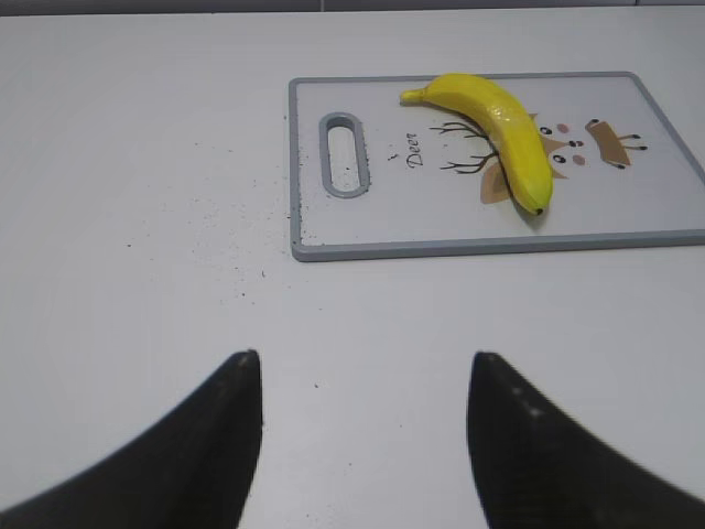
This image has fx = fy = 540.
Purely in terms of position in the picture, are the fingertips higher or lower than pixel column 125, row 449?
Higher.
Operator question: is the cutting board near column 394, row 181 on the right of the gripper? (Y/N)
Y.
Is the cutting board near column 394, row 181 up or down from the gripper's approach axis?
Down.
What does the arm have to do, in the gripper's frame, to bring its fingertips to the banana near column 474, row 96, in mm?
103 mm right, 30 mm up, 405 mm forward.
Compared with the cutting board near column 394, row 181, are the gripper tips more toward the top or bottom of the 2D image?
Bottom.
